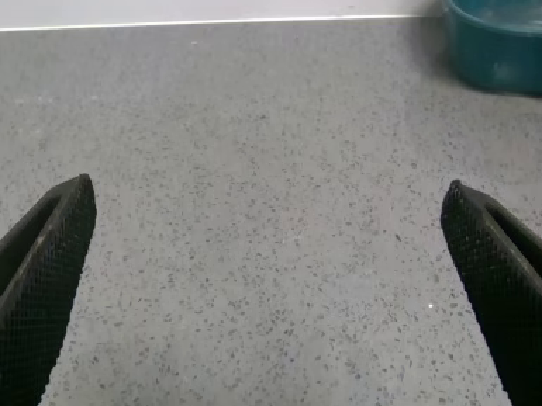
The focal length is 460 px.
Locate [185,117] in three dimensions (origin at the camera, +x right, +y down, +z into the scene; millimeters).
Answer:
(-85, -85, 445)

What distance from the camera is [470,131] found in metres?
0.45

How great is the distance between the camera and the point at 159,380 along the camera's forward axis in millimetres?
258

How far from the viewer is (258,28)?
587mm

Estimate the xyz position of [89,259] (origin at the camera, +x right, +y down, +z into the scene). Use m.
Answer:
(-0.132, 0.041, 0.318)

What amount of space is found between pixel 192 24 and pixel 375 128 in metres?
0.30

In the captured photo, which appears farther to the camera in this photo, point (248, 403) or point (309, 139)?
point (309, 139)

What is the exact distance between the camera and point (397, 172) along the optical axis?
0.40m

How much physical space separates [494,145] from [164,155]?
0.30 meters

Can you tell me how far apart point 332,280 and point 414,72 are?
0.31 metres

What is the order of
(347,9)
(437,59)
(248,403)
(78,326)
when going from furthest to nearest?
(347,9) > (437,59) > (78,326) > (248,403)

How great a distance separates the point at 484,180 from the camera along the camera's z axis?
39.6 cm

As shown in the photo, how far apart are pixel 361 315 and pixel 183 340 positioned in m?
0.11

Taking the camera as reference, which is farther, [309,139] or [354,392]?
[309,139]

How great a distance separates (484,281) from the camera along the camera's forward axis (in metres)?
0.10

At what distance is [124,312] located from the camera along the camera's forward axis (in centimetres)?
28.8

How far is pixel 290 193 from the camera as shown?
1.233 feet

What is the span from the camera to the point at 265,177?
0.39 metres

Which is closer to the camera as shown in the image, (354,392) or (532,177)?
(354,392)

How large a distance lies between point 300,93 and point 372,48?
0.14 meters

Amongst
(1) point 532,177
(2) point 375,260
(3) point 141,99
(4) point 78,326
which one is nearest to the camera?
(4) point 78,326

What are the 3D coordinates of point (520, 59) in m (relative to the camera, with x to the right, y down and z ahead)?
(0.232, -0.134, 0.449)

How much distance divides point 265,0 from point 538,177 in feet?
1.23
